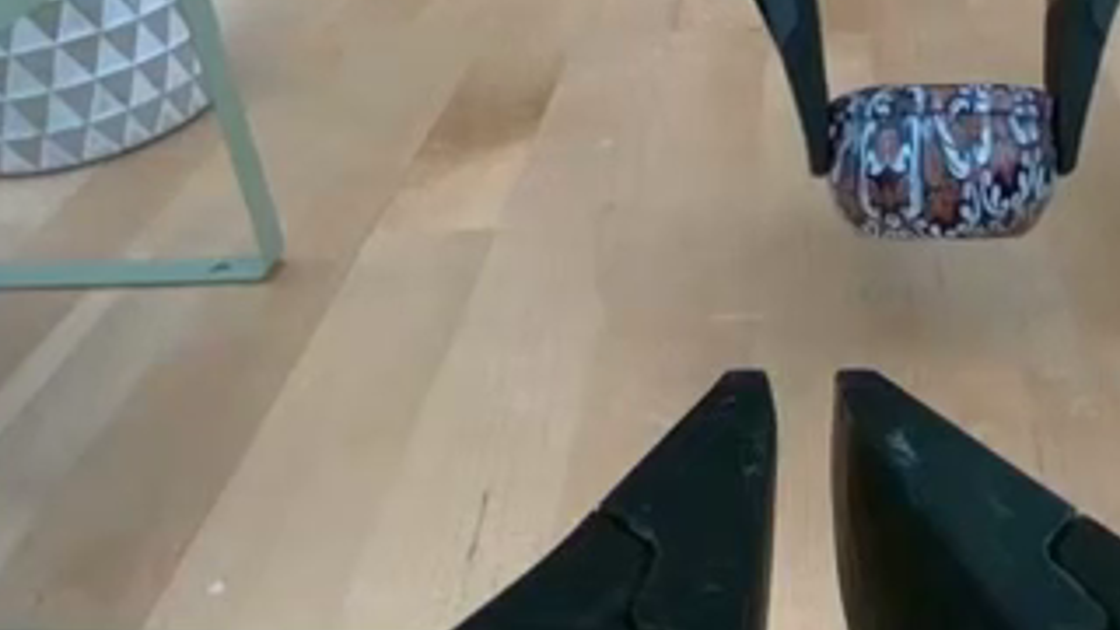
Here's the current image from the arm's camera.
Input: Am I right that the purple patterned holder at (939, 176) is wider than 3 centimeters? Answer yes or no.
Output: Yes
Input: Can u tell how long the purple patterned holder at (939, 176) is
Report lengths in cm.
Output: 6
